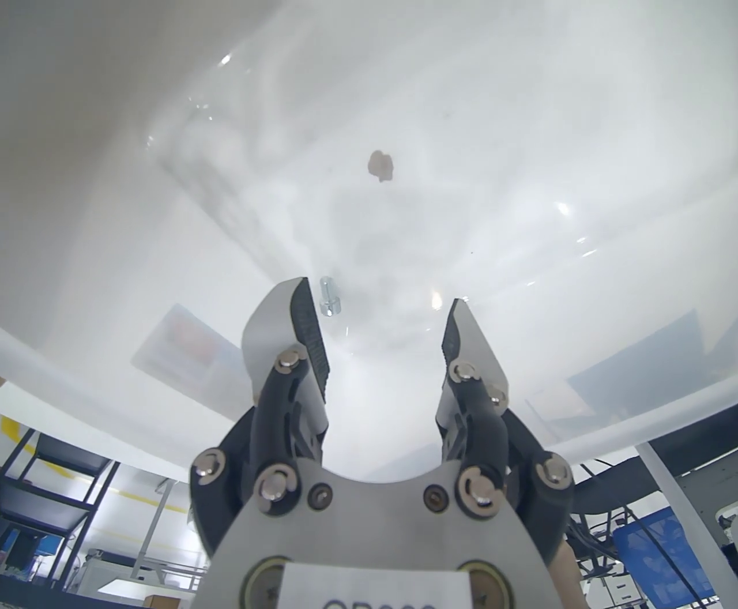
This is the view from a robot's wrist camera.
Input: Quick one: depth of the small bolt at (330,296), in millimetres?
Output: ~171 millimetres.
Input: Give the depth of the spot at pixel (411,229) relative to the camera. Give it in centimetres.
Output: ~15.0 centimetres.
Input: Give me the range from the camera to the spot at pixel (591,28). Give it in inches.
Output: ~3.9 inches.
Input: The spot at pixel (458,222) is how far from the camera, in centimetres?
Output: ~14.9 centimetres.
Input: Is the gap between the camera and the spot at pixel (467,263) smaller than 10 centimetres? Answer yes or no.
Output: No.
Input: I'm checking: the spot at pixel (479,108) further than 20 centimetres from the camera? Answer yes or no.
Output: No.
